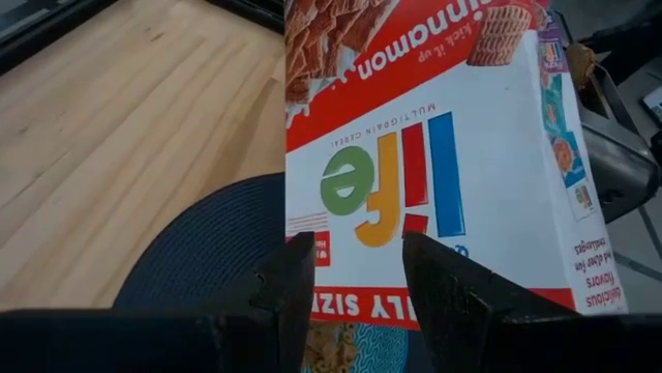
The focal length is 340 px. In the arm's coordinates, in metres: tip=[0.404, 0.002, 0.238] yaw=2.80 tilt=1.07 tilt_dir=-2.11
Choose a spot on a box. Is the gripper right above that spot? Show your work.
Box: pixel (434, 155)
Where the gripper would land: below the image
Error right in the image ≈ 0.059 m
Error up in the image ≈ 0.082 m
Image right, in the arm's axes = (cos(yaw), sin(yaw)) = (cos(2.80), sin(2.80)) = (-0.942, 0.335)
Image up, in the arm's axes = (-sin(yaw), cos(yaw)) = (-0.335, -0.942)
Move = error right × image right + error up × image up = 0.059 × (-0.942, 0.335) + 0.082 × (-0.335, -0.942) = (-0.083, -0.057) m
Target = tip + move = (0.404, 0.002) + (-0.083, -0.057) = (0.321, -0.055) m
Distance to move = √((-0.083)² + (-0.057)²) = 0.101 m
Lined up (within 0.02 m)? 0.101 ≥ 0.02, so no
